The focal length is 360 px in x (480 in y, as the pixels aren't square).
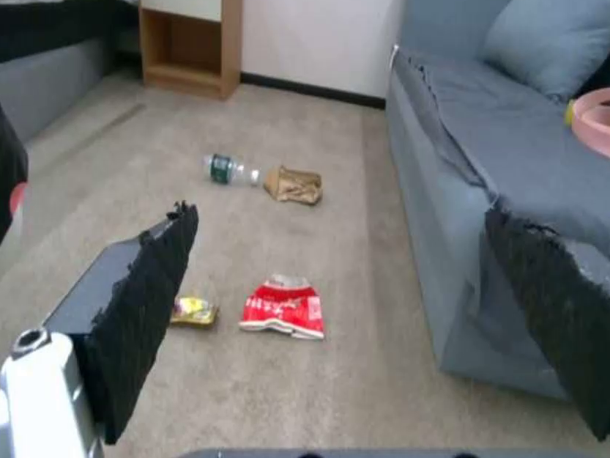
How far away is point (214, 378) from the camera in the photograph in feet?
2.09

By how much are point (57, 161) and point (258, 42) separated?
112.8 centimetres

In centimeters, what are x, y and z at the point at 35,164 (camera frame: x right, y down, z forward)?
(-80.4, -14.5, 108.3)

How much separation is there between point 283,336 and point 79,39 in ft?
4.24

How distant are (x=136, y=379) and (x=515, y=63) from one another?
152.4cm

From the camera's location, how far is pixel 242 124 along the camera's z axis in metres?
1.53

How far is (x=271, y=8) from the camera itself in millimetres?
1851

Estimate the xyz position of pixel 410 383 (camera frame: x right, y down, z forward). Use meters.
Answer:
(0.202, 0.221, 0.681)

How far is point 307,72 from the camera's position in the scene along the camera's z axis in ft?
6.39

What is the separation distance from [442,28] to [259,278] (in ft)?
4.47

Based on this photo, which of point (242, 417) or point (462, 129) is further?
point (462, 129)

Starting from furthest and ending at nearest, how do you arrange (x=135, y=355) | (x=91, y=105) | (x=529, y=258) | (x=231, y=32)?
(x=231, y=32) → (x=91, y=105) → (x=529, y=258) → (x=135, y=355)

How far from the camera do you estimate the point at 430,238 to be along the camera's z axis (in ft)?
2.58

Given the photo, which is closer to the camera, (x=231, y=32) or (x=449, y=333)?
(x=449, y=333)

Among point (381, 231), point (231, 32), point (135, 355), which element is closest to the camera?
point (135, 355)

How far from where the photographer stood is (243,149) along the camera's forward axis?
4.465ft

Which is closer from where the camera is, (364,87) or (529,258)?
(529,258)

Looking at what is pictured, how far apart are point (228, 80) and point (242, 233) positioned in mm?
1028

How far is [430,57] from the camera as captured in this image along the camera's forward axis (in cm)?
133.6

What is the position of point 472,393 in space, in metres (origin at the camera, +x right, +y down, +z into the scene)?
(0.324, 0.237, 0.682)

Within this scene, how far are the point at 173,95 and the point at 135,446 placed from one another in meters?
1.41

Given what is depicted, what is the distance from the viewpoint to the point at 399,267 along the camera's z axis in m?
0.94

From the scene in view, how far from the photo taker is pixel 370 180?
129.9cm
